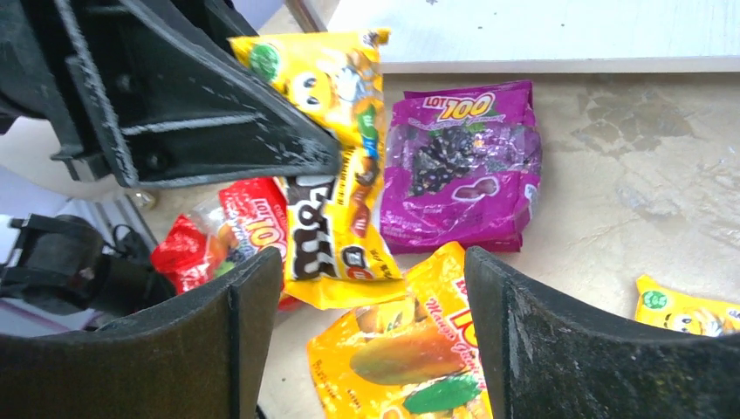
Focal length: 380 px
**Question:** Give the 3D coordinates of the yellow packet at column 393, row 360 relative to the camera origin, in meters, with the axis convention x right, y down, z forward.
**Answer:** (0.012, 0.104, 0.274)

